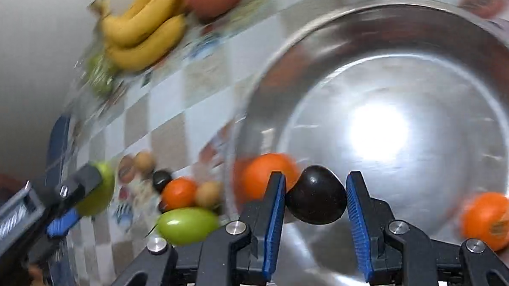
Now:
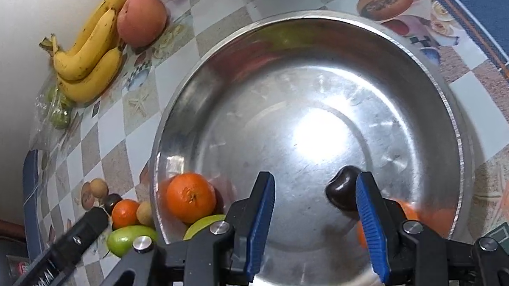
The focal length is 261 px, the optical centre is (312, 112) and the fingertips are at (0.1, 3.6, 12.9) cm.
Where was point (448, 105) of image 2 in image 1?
out of view
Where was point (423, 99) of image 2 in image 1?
out of view
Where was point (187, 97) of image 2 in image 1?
[278, 70]
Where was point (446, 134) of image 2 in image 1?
out of view
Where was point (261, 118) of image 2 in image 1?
[359, 103]
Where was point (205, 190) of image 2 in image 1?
[290, 173]
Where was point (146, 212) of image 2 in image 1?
[210, 192]
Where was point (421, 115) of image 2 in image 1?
out of view
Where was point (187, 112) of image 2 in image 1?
[275, 88]
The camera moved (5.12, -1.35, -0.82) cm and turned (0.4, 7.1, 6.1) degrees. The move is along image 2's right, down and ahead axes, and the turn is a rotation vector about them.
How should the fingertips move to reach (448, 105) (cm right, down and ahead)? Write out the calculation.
In image 1: out of view, so can't triangulate
Depth ~ 13.8 cm
Right of the camera ~ 8.0 cm
Down from the camera ~ -0.4 cm
Offset = (right, down, depth) - fingertips = (8.0, -0.4, 13.8) - (0.1, 3.6, 12.9) = (7.9, -4.0, 0.9) cm
Would the fingertips close on that exact spot? no
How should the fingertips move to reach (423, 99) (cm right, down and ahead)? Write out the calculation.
In image 1: out of view, so can't triangulate
Depth ~ 15.5 cm
Right of the camera ~ 7.0 cm
Down from the camera ~ -0.8 cm
Offset = (right, down, depth) - fingertips = (7.0, -0.8, 15.5) - (0.1, 3.6, 12.9) = (6.9, -4.4, 2.6) cm
Would the fingertips close on that exact spot? no
